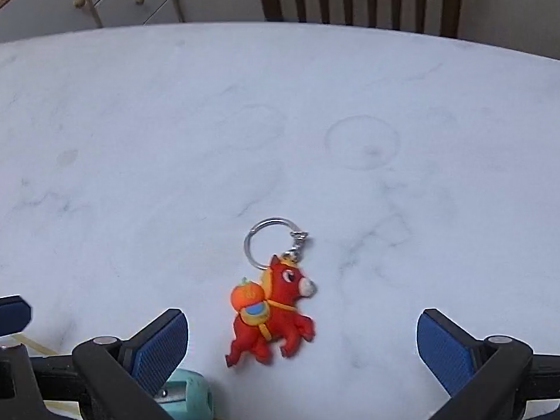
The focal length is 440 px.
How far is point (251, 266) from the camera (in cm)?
21.8
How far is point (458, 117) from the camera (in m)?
0.263
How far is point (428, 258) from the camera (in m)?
0.207
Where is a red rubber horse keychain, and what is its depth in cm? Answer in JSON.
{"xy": [266, 313], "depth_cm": 18.9}
